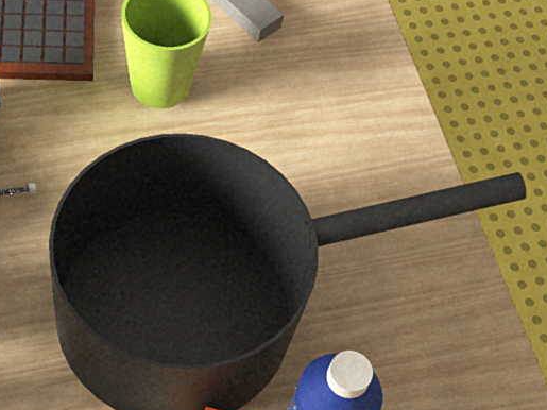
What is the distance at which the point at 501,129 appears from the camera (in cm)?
213.3

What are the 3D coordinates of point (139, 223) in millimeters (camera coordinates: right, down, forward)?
(-114, 16, 998)

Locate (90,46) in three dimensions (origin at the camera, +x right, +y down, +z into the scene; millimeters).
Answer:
(-169, -147, 1077)

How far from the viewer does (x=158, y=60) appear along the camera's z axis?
3.258 feet

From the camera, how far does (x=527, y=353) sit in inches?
38.94

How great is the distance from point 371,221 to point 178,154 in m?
0.166

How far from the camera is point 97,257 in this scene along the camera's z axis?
975mm

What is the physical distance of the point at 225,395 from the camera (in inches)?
34.61

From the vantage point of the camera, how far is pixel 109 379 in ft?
2.841

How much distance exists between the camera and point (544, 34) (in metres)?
2.270

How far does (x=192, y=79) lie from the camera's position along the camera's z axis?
1062 millimetres

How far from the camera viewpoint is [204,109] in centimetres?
107.5

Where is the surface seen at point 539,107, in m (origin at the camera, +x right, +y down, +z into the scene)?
(0.493, -0.181, 2.171)
